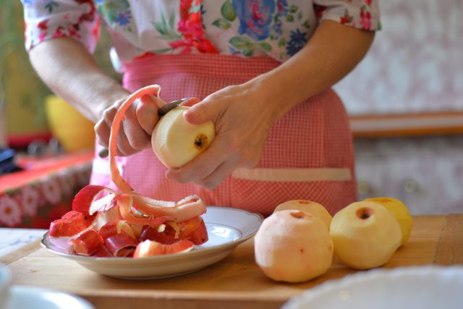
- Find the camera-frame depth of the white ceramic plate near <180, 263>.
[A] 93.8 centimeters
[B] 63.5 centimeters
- [A]
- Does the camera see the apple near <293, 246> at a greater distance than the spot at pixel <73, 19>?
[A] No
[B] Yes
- [A]
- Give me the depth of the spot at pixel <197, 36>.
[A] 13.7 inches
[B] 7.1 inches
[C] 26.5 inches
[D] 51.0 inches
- [D]
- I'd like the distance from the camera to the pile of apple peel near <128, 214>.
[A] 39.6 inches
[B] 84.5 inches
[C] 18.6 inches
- [A]
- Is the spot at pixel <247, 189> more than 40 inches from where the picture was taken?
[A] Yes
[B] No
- [A]
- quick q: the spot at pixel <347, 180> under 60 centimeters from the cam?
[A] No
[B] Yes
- [A]
